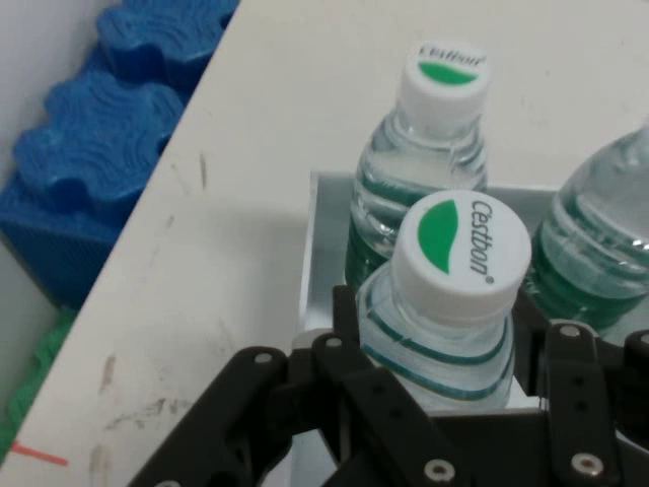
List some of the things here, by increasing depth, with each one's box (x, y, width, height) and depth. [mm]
1. grey tray: [291, 172, 264, 315], 392 mm
2. blue plastic block: [14, 71, 170, 156], 484 mm
3. blue plastic block: [0, 177, 120, 132], 517 mm
4. blue plastic block: [96, 0, 142, 91], 545 mm

